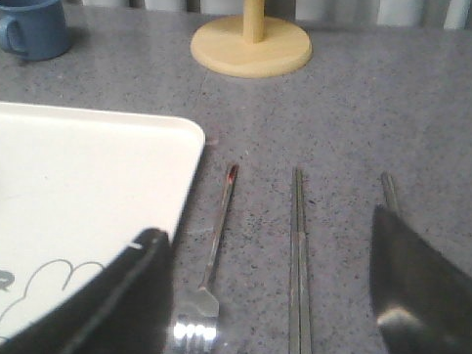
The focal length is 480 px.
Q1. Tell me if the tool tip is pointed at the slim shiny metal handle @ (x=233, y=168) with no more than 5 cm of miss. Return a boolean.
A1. False

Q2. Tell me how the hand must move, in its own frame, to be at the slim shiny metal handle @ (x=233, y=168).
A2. Left 3.2 cm, down 10.7 cm, forward 27.5 cm

